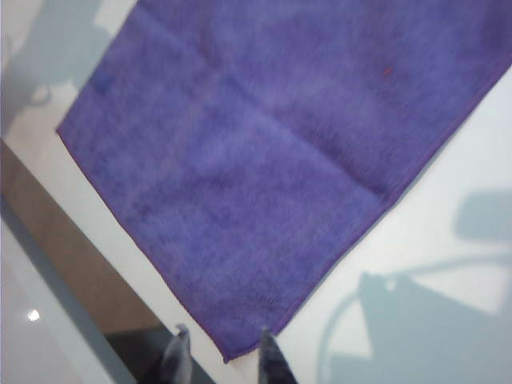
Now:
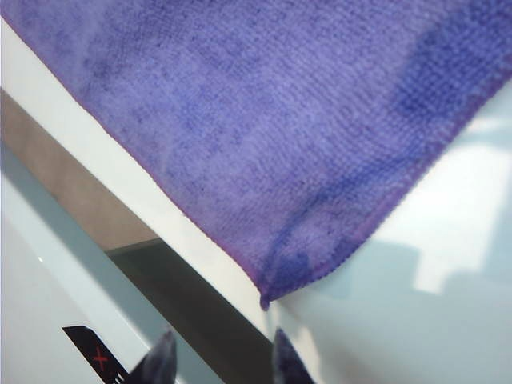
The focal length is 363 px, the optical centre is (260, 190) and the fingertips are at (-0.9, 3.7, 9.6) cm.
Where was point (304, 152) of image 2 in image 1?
[256, 273]
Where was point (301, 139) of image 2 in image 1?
[255, 266]
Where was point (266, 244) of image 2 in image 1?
[231, 325]
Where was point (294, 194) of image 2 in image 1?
[249, 295]
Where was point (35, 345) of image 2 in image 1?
out of view
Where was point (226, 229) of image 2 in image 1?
[207, 314]
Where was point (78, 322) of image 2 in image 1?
out of view
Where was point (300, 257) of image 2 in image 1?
[249, 334]
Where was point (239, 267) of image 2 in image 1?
[210, 340]
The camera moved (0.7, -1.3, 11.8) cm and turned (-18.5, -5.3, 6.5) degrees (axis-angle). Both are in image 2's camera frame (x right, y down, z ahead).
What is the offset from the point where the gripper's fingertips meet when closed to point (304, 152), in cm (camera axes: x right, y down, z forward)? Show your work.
Match in image 1: (256, 273)
Lens distortion: small, but the point shifts too little to triangulate reliably
Depth ≈ 11.9 cm
Right of the camera = (x − centre x) × depth ÷ focal length = (304 − 260) × 11.9 ÷ 363 = 1.4 cm
Down from the camera = (y − centre y) × depth ÷ focal length = (152 − 190) × 11.9 ÷ 363 = -1.2 cm
From the fingertips = (right, down, depth) − fingertips = (1.4, -1.2, 11.9) − (-0.9, 3.7, 9.6) = (2.3, -4.9, 2.3) cm
Is that point where the fingertips would close? no
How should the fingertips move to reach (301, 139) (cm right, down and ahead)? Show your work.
Match in image 1: (255, 266)
Lens distortion: small, but the point shifts too little to triangulate reliably
Depth ≈ 12.0 cm
Right of the camera = (x − centre x) × depth ÷ focal length = (301 − 260) × 12.0 ÷ 363 = 1.4 cm
Down from the camera = (y − centre y) × depth ÷ focal length = (139 − 190) × 12.0 ÷ 363 = -1.7 cm
From the fingertips = (right, down, depth) − fingertips = (1.4, -1.7, 12.0) − (-0.9, 3.7, 9.6) = (2.3, -5.4, 2.4) cm
Is that point where the fingertips would close? no
